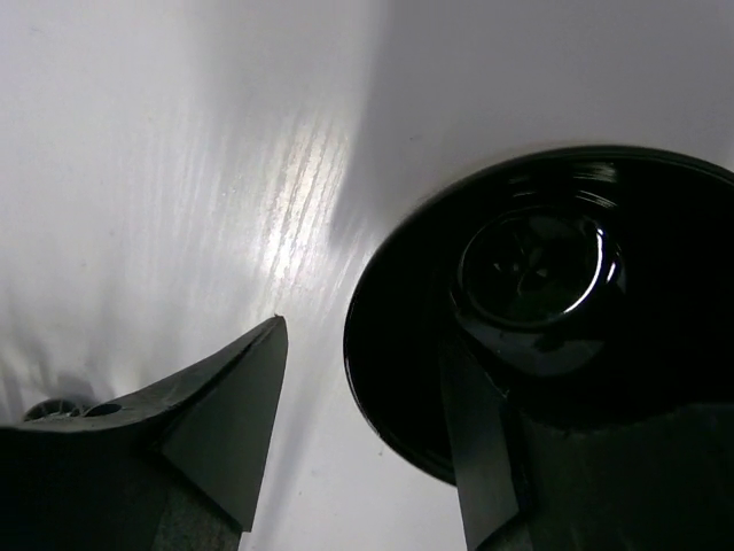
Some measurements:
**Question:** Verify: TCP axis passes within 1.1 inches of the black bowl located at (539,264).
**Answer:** no

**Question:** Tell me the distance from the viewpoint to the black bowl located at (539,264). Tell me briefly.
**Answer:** 5.9 inches.

